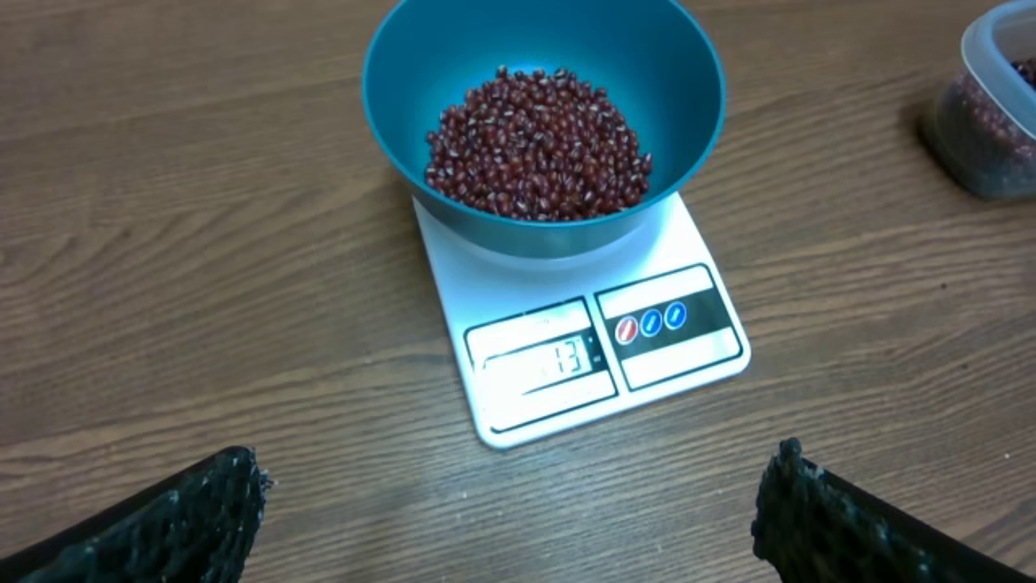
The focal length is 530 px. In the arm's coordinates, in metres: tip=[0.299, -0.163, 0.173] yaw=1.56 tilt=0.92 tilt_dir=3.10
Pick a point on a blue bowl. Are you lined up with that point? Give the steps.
Blue bowl: pixel (543, 97)
Going straight down, the gripper lands at: (501, 525)
Offset right in the picture ~ 0.019 m
Offset up in the picture ~ 0.226 m
Picture right, in the arm's axes = (cos(yaw), sin(yaw)) = (cos(1.56), sin(1.56)) = (0.011, 1.000)
Picture up, in the arm's axes = (-sin(yaw), cos(yaw)) = (-1.000, 0.011)
Move = offset right * picture right + offset up * picture up = 0.019 * (0.011, 1.000) + 0.226 * (-1.000, 0.011) = (-0.226, 0.021) m
New position = tip + move = (0.299, -0.163) + (-0.226, 0.021) = (0.073, -0.142) m
Length of the move = sqrt((-0.226)**2 + 0.021**2) = 0.227 m
Lined up (within 0.02 m)? 0.227 >= 0.02, so no
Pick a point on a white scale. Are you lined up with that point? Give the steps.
White scale: pixel (599, 348)
Going straight down, the gripper lands at: (501, 525)
Offset right in the picture ~ 0.049 m
Offset up in the picture ~ 0.085 m
Picture right, in the arm's axes = (cos(yaw), sin(yaw)) = (cos(1.56), sin(1.56)) = (0.011, 1.000)
Picture up, in the arm's axes = (-sin(yaw), cos(yaw)) = (-1.000, 0.011)
Move = offset right * picture right + offset up * picture up = 0.049 * (0.011, 1.000) + 0.085 * (-1.000, 0.011) = (-0.084, 0.050) m
New position = tip + move = (0.299, -0.163) + (-0.084, 0.050) = (0.215, -0.113) m
Length of the move = sqrt((-0.084)**2 + 0.050**2) = 0.098 m
Lined up (within 0.02 m)? 0.098 >= 0.02, so no
